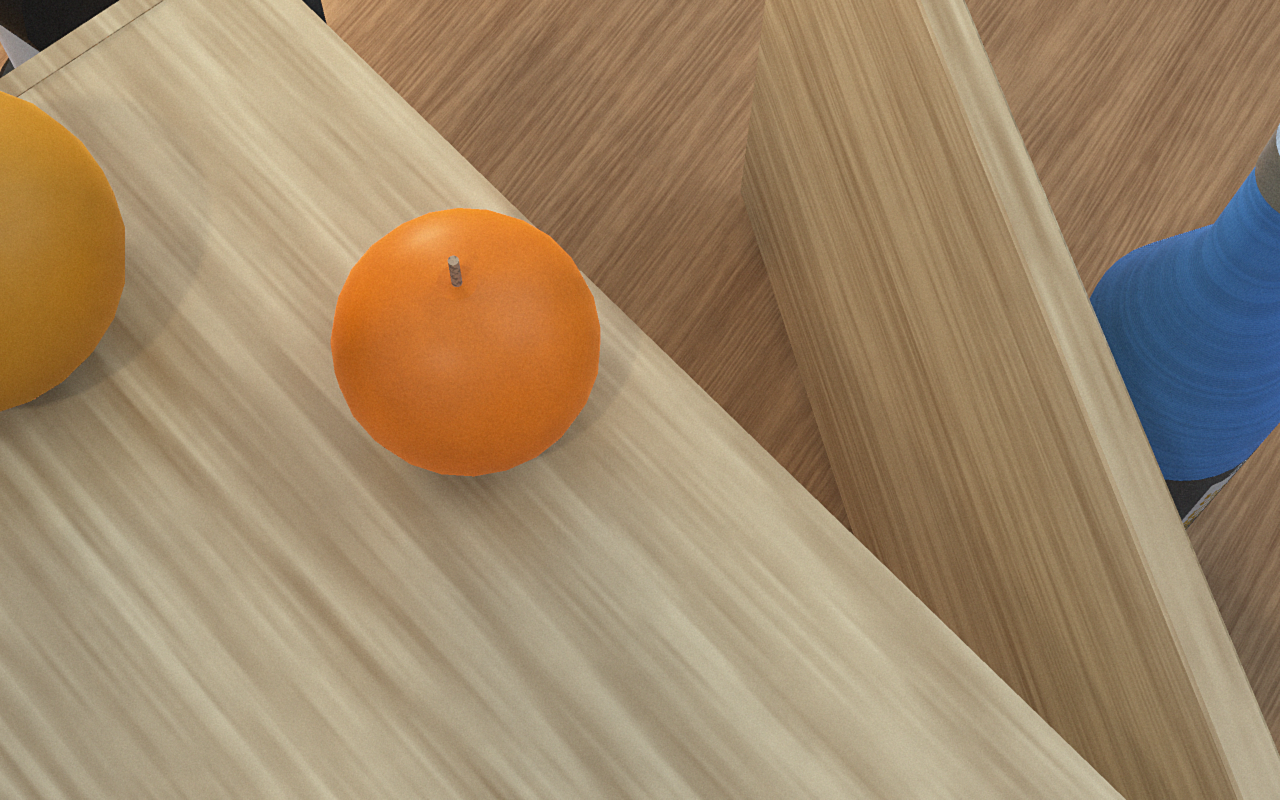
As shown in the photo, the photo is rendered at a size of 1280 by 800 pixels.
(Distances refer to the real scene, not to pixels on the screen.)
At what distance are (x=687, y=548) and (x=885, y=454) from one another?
0.791 feet

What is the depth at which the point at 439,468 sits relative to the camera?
0.405m

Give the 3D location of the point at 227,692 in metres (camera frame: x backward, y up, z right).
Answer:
(-0.409, -0.071, -0.099)

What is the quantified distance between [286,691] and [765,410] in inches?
15.24

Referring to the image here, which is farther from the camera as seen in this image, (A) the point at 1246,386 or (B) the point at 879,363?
(B) the point at 879,363

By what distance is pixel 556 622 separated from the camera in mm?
418

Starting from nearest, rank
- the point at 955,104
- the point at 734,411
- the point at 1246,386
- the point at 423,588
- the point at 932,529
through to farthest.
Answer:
1. the point at 423,588
2. the point at 955,104
3. the point at 1246,386
4. the point at 932,529
5. the point at 734,411

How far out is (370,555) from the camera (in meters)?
0.424

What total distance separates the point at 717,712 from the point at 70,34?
269 millimetres

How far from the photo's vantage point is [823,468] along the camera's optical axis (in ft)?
2.467

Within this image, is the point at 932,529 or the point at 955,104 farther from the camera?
the point at 932,529

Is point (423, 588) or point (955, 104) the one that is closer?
point (423, 588)

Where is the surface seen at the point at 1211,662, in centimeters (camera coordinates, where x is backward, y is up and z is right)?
(-41.6, -6.4, 14.0)

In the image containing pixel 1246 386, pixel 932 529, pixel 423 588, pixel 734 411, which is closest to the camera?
pixel 423 588

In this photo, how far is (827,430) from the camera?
0.740m

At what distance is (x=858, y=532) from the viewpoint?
726 millimetres

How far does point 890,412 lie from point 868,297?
0.044m

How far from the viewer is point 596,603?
42.0 centimetres

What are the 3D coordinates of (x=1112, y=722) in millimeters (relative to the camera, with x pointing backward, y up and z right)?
(-474, -90, 132)

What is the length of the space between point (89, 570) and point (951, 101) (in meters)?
0.270

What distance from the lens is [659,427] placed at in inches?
17.33

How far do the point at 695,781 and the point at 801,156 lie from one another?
1.107 ft

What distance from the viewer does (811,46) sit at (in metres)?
0.626
